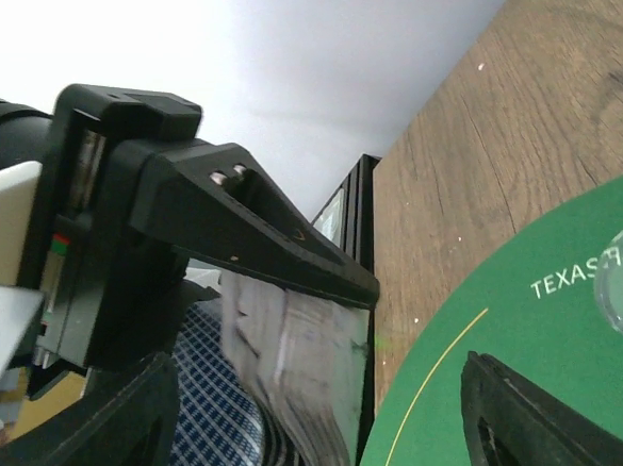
is the surface at (307,153) more distant from the lens than the surface at (440,250)
Answer yes or no. yes
whether the surface at (115,150) is farther from the viewer than the surface at (30,123)
Answer yes or no. no
The surface at (44,279) is how far from the camera? Round it. Use a full sentence. The surface at (44,279) is at a depth of 11 cm.
Work out how far the surface at (61,113) is from the camera's viewpoint. Round it. Use a full sentence. The camera is separated from the surface at (61,113) by 10 cm.
